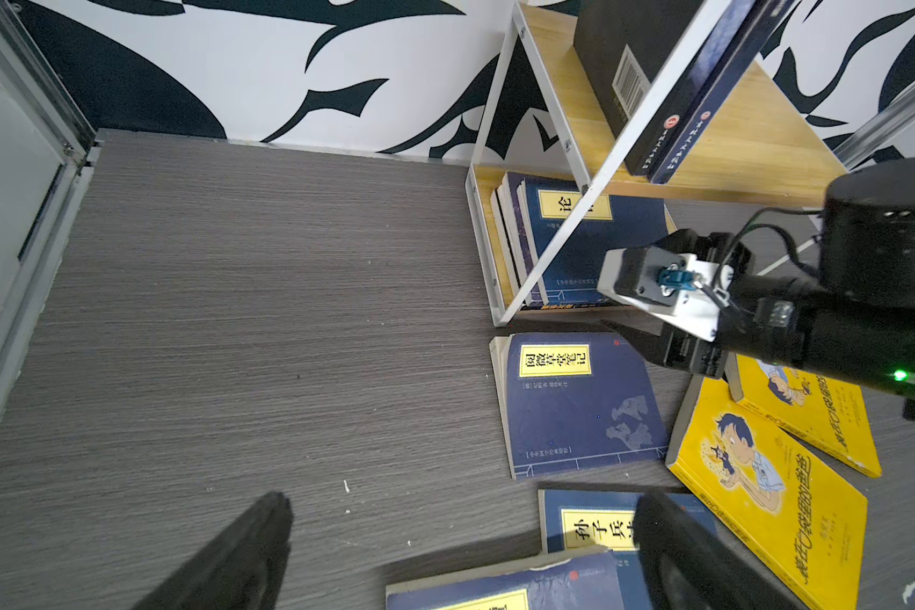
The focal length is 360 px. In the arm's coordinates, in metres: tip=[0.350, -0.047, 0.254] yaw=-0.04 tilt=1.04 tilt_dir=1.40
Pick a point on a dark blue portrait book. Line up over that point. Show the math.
Dark blue portrait book: at (585, 517)
Spot straight below the gripper: (391, 538)
Error right in the picture ≈ 0.172 m
Error up in the picture ≈ 0.014 m
Picture right, in the arm's axes = (cos(yaw), sin(yaw)) = (cos(-0.04), sin(-0.04)) = (0.999, -0.040)
Picture up, in the arm's axes = (-sin(yaw), cos(yaw)) = (0.040, 0.999)
Move = error right × picture right + error up × picture up = 0.172 × (0.999, -0.040) + 0.014 × (0.040, 0.999) = (0.172, 0.007) m
Goal = tip + move = (0.350, -0.047) + (0.172, 0.007) = (0.522, -0.040) m
Distance to move = √(0.172² + 0.007²) = 0.172 m
Already lined up (within 0.02 m)? 0.172 ≥ 0.02, so no
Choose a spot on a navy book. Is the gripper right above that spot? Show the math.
Navy book: at (581, 419)
Spot straight below the gripper: (391, 538)
Error right in the picture ≈ 0.184 m
Error up in the picture ≈ 0.097 m
Picture right, in the arm's axes = (cos(yaw), sin(yaw)) = (cos(-0.04), sin(-0.04)) = (0.999, -0.040)
Picture up, in the arm's axes = (-sin(yaw), cos(yaw)) = (0.040, 0.999)
Move = error right × picture right + error up × picture up = 0.184 × (0.999, -0.040) + 0.097 × (0.040, 0.999) = (0.188, 0.090) m
Goal = tip + move = (0.350, -0.047) + (0.188, 0.090) = (0.538, 0.043) m
Distance to move = √(0.188² + 0.090²) = 0.208 m
Lined up (within 0.02 m)? 0.208 ≥ 0.02, so no
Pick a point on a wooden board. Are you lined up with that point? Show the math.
Wooden board: at (756, 159)
Spot straight below the gripper: (391, 538)
Error right in the picture ≈ 0.261 m
Error up in the picture ≈ 0.246 m
Picture right, in the arm's axes = (cos(yaw), sin(yaw)) = (cos(-0.04), sin(-0.04)) = (0.999, -0.040)
Picture up, in the arm's axes = (-sin(yaw), cos(yaw)) = (0.040, 0.999)
Move = error right × picture right + error up × picture up = 0.261 × (0.999, -0.040) + 0.246 × (0.040, 0.999) = (0.271, 0.235) m
Goal = tip + move = (0.350, -0.047) + (0.271, 0.235) = (0.621, 0.188) m
Distance to move = √(0.271² + 0.235²) = 0.359 m
Lined up (within 0.02 m)? 0.359 ≥ 0.02, so no
